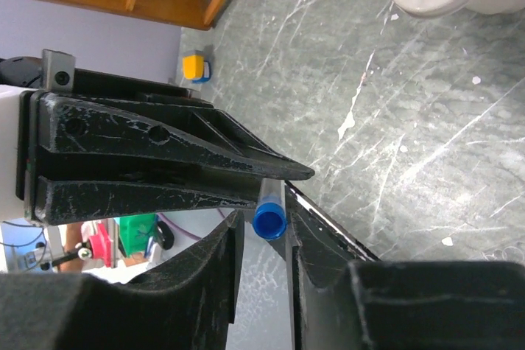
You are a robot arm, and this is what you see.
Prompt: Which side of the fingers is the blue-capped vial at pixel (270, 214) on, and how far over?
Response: Right 0.3 cm.

